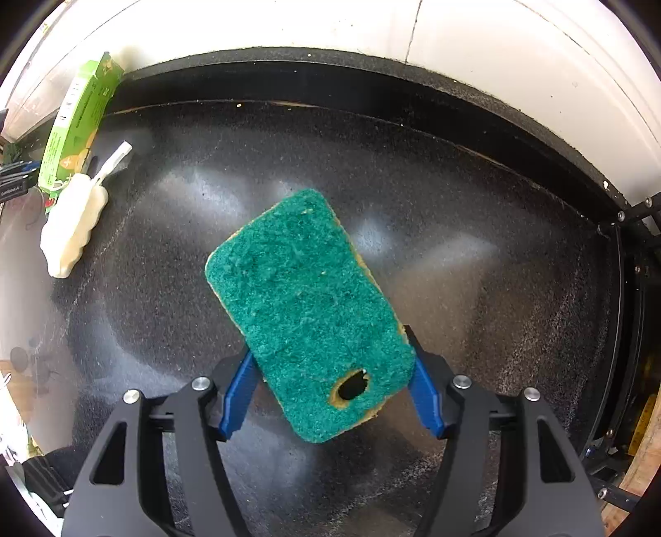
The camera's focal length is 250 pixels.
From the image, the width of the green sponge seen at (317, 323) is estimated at 5.8 cm.
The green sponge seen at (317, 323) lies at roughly 9.8 cm from the camera.
